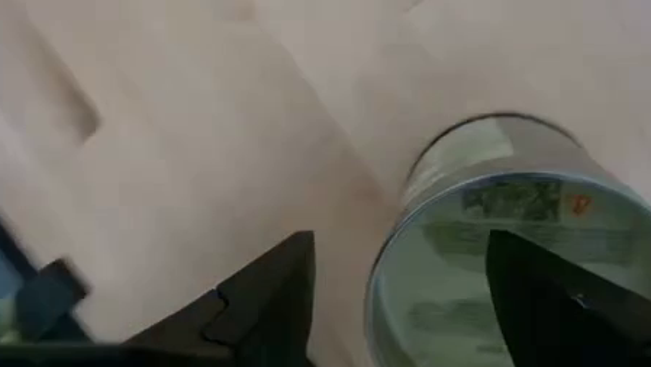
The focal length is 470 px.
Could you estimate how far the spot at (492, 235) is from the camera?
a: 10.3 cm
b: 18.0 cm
a
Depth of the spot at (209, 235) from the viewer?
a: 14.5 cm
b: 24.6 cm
b
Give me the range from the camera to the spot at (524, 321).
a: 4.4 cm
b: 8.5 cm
b
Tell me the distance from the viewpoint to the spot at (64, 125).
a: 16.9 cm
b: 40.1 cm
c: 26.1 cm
c
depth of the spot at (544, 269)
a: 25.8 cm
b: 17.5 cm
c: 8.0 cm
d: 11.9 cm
c
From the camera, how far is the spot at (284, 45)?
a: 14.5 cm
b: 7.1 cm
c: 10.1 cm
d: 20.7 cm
d
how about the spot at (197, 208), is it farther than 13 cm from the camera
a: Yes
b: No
a
